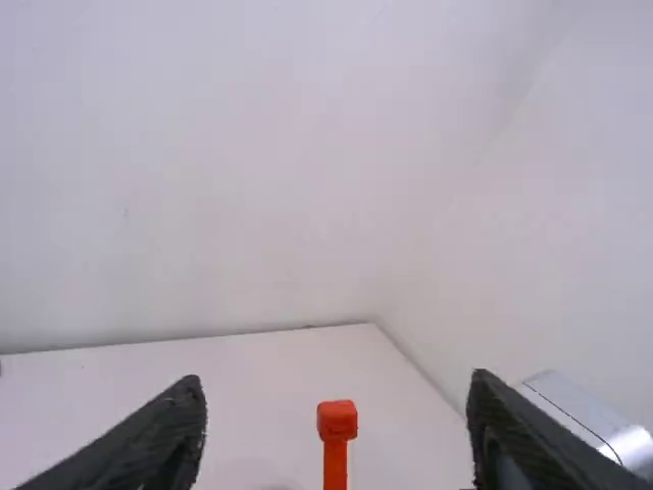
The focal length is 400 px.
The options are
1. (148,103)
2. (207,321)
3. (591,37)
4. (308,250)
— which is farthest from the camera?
(591,37)

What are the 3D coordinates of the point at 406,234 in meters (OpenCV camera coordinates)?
(0.159, -0.033, 0.892)

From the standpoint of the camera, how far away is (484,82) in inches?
29.27

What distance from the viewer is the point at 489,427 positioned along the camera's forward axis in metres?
0.08

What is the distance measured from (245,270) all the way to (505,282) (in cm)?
54.7

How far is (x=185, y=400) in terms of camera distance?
8.2 centimetres

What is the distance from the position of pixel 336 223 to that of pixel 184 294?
283mm

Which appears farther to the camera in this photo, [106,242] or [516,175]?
[516,175]

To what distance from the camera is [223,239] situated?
582 millimetres

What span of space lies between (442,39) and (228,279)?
50.4 cm

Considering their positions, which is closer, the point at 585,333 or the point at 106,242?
the point at 106,242

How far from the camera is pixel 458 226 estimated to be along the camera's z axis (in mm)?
920

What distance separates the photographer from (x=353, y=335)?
936 mm

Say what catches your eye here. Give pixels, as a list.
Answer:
- cable tie [336,420]

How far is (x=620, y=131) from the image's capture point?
2.403 feet

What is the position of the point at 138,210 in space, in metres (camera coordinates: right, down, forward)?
(-0.237, -0.046, 0.476)

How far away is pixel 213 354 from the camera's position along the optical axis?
0.64m

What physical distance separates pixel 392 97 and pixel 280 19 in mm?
234
